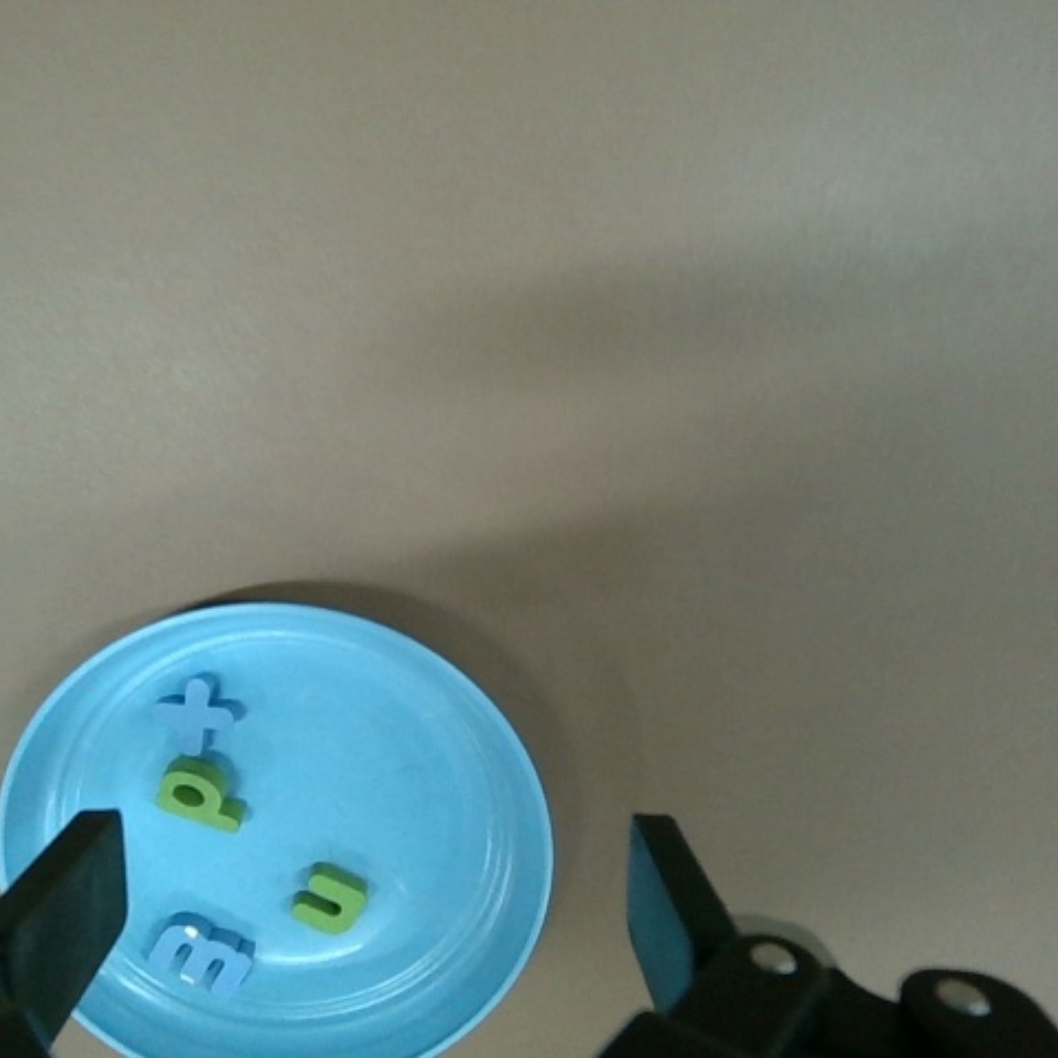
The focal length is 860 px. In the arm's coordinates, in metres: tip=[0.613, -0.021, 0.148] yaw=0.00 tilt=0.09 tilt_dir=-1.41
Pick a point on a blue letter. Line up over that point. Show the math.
Blue letter: pixel (203, 955)
Where the gripper would land: (394, 649)
Gap right in the image ≈ -0.078 m
Gap up in the image ≈ -0.124 m
Image right, in the arm's axes = (cos(yaw), sin(yaw)) = (cos(0.00), sin(0.00)) = (1.000, 0.000)
Image up, in the arm's axes = (-sin(yaw), cos(yaw)) = (0.000, 1.000)
Move = gap right × image right + gap up × image up = -0.078 × (1.000, 0.000) + (-0.124) × (0.000, 1.000) = (-0.078, -0.124) m
New position = tip + move = (0.613, -0.021) + (-0.078, -0.124) = (0.535, -0.145) m
Length of the move = √((-0.078)² + (-0.124)²) = 0.146 m
Lined up already (within 0.02 m)? 0.146 ≥ 0.02, so no
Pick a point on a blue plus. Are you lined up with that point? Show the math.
Blue plus: pixel (199, 710)
Where the gripper would land: (394, 649)
Gap right in the image ≈ -0.071 m
Gap up in the image ≈ -0.023 m
Image right, in the arm's axes = (cos(yaw), sin(yaw)) = (cos(0.00), sin(0.00)) = (1.000, 0.000)
Image up, in the arm's axes = (-sin(yaw), cos(yaw)) = (0.000, 1.000)
Move = gap right × image right + gap up × image up = -0.071 × (1.000, 0.000) + (-0.023) × (0.000, 1.000) = (-0.071, -0.023) m
New position = tip + move = (0.613, -0.021) + (-0.071, -0.023) = (0.542, -0.044) m
Length of the move = √((-0.071)² + (-0.023)²) = 0.075 m
Lined up (within 0.02 m)? 0.075 ≥ 0.02, so no
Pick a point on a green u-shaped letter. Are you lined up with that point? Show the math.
Green u-shaped letter: pixel (329, 895)
Where the gripper would land: (394, 649)
Gap right in the image ≈ -0.028 m
Gap up in the image ≈ -0.099 m
Image right, in the arm's axes = (cos(yaw), sin(yaw)) = (cos(0.00), sin(0.00)) = (1.000, 0.000)
Image up, in the arm's axes = (-sin(yaw), cos(yaw)) = (0.000, 1.000)
Move = gap right × image right + gap up × image up = -0.028 × (1.000, 0.000) + (-0.099) × (0.000, 1.000) = (-0.028, -0.099) m
New position = tip + move = (0.613, -0.021) + (-0.028, -0.099) = (0.585, -0.120) m
Length of the move = √((-0.028)² + (-0.099)²) = 0.103 m
Lined up (within 0.02 m)? 0.103 ≥ 0.02, so no
